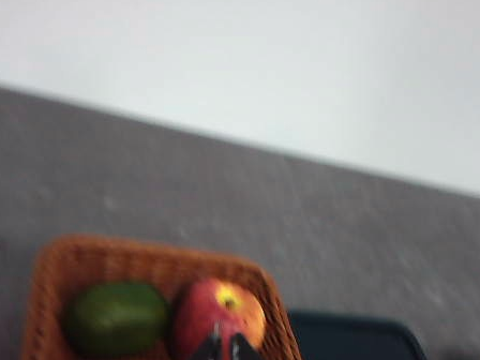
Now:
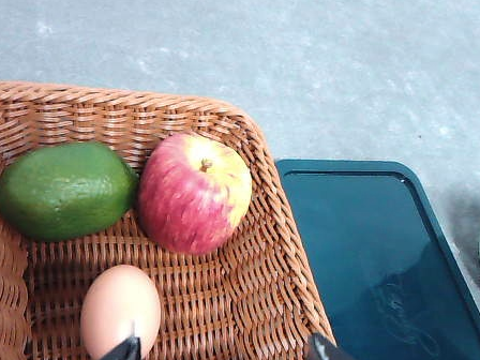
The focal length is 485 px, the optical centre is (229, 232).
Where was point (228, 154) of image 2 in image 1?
[247, 297]
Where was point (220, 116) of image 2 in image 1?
[242, 269]
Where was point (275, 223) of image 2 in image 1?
[284, 356]
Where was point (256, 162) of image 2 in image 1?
[270, 306]
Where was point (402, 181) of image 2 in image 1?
[400, 337]
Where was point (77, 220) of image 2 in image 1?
[122, 340]
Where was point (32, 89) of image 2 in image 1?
[102, 242]
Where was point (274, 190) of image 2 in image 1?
[284, 329]
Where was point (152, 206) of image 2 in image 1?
[183, 333]
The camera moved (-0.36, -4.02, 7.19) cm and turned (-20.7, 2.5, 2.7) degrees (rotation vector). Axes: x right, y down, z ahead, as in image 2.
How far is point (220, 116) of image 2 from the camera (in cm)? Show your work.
Match in image 1: (242, 269)
Lens distortion: small
Corrected for the turn = (242, 269) rotated by (20.7, -2.5, -2.7) degrees = (218, 90)
Shift in y = 90 - 116 = -26 px
Pixels from centre = 90 - 232 = -142 px
Depth = (focal length * move down - pixels from centre * move ahead) / shift = (485 * (-4.02) - (-142) * 7.19) / (-26) = (-1949.7 - (-1020.98)) / (-26) = -928.72 / (-26) = 35.7 cm
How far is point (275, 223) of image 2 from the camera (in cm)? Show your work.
Match in image 1: (284, 356)
Lens distortion: small
Corrected for the turn = (284, 356) rotated by (20.7, -2.5, -2.7) degrees = (263, 176)
Shift in y = 176 - 223 = -47 px
Pixels from centre = 176 - 232 = -56 px
Depth = (focal length * move down - pixels from centre * move ahead) / shift = (485 * (-4.02) - (-56) * 7.19) / (-47) = (-1949.7 - (-402.64)) / (-47) = -1547.06 / (-47) = 32.9 cm
